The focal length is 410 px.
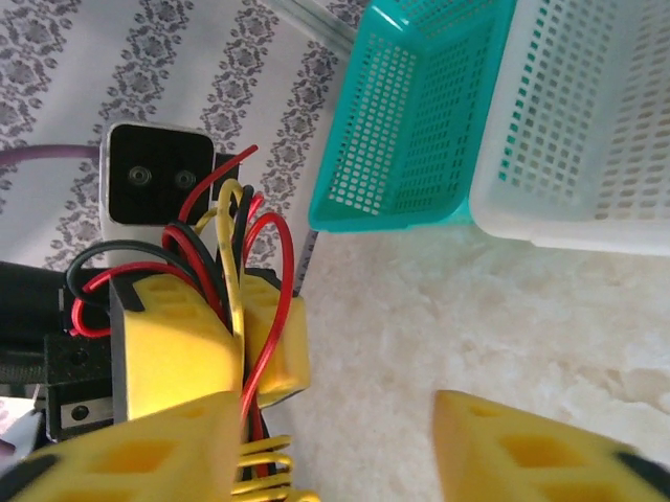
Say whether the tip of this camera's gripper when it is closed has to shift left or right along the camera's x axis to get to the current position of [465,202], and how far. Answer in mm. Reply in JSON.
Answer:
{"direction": "right", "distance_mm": 103}

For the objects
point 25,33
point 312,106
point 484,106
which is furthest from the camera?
point 312,106

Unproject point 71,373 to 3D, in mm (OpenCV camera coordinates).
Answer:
(-101, 46, 157)

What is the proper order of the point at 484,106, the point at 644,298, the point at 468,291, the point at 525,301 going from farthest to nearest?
the point at 468,291, the point at 525,301, the point at 484,106, the point at 644,298

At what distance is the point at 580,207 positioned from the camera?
343 mm

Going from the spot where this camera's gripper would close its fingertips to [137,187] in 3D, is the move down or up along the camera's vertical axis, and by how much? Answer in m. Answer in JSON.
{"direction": "up", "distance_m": 0.062}

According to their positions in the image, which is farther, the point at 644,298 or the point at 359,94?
the point at 359,94

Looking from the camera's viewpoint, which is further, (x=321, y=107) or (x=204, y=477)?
(x=321, y=107)

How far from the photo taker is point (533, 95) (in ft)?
1.06

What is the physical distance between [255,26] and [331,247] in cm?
40.3

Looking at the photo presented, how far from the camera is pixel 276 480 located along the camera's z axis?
0.12 meters

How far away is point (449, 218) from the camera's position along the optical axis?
0.34 meters

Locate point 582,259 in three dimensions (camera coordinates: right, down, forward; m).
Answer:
(0.208, 0.004, 0.343)

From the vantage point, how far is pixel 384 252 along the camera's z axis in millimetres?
562

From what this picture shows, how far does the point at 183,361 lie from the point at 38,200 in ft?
1.97

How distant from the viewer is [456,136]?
502mm

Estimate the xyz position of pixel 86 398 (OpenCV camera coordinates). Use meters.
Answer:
(-0.100, 0.058, 0.164)

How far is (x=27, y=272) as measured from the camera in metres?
0.22

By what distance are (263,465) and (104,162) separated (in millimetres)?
124

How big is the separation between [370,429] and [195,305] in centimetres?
41.5

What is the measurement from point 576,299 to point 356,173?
31.2 centimetres

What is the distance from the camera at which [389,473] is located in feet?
1.45

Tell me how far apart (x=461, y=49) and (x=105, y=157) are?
0.52 meters

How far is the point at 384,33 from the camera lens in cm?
57.7

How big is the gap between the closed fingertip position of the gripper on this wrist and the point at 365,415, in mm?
437

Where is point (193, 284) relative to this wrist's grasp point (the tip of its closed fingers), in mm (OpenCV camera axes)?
(-50, -25, 50)
